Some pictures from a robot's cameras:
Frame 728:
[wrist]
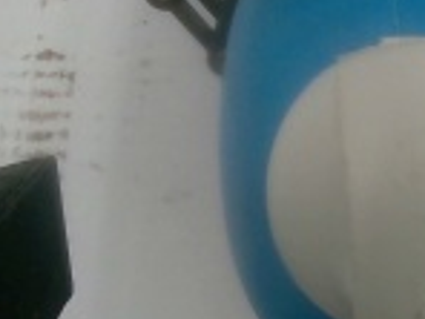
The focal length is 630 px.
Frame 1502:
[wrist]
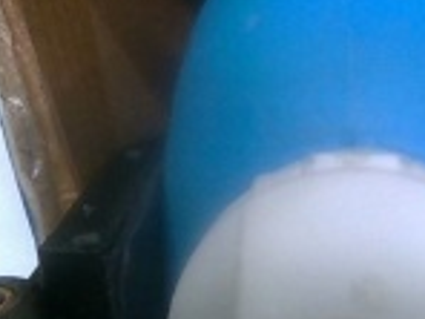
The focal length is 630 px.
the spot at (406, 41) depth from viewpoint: 0.074 metres.
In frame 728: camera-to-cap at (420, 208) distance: 0.056 metres.
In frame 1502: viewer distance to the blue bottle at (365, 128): 0.071 metres.
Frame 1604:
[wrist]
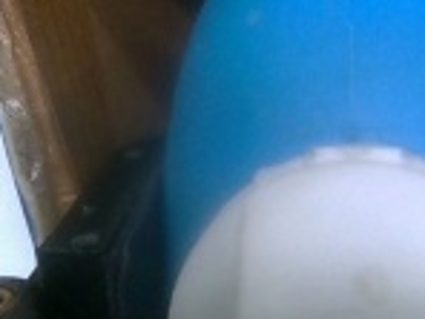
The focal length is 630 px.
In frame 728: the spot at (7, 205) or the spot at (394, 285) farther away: The spot at (7, 205).
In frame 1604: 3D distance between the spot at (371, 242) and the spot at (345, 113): 0.018 metres.
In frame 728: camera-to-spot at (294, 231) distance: 0.065 metres.
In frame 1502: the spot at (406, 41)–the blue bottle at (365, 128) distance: 0.013 metres.
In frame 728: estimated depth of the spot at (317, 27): 0.073 metres.
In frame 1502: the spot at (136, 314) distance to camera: 0.077 metres.
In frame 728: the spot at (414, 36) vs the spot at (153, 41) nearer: The spot at (414, 36).
